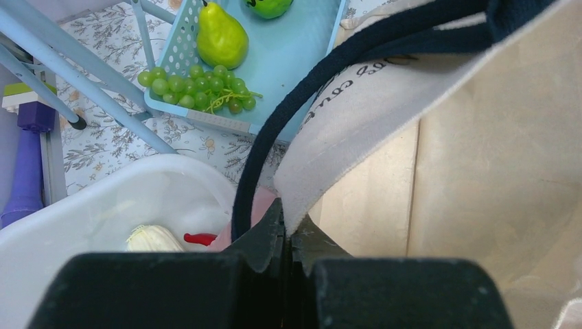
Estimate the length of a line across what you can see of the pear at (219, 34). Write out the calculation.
True span: about 6.7 cm
Edge pixels: (198, 32), (248, 39)
Apparent span = sqrt((248 - 198)^2 + (39 - 32)^2) = 50 px
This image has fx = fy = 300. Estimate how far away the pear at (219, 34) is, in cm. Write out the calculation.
Depth = focal length * true span / apparent span = 300 * 6.7 / 50 = 40.2 cm
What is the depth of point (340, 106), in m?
0.12
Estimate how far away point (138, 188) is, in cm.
29.1
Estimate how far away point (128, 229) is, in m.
0.35
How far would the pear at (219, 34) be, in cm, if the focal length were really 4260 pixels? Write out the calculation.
Depth = focal length * true span / apparent span = 4260 * 6.7 / 50 = 570.8 cm
